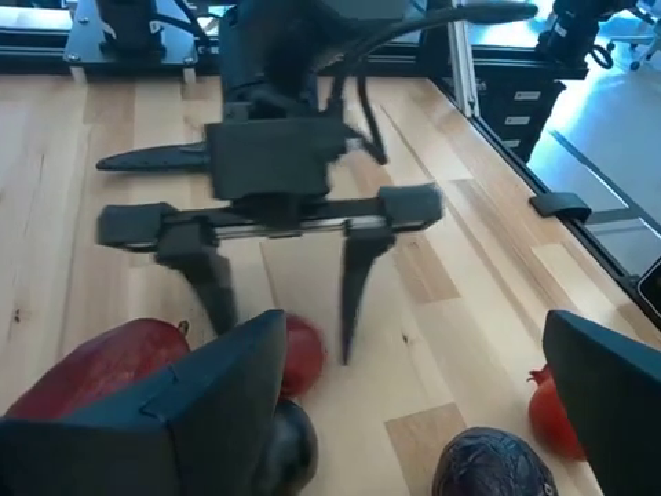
<question>To spot the large dark red fruit at pixel (x=142, y=345) near the end of an edge-to-edge sweep of the photo, should the sweep begin at the right or left edge?</question>
<answer>Right.</answer>
<question>Where would you grab the large dark red fruit at pixel (x=142, y=345), its right or left side, to pull it out toward the nearest side edge of the image?</question>
<answer>Left.</answer>
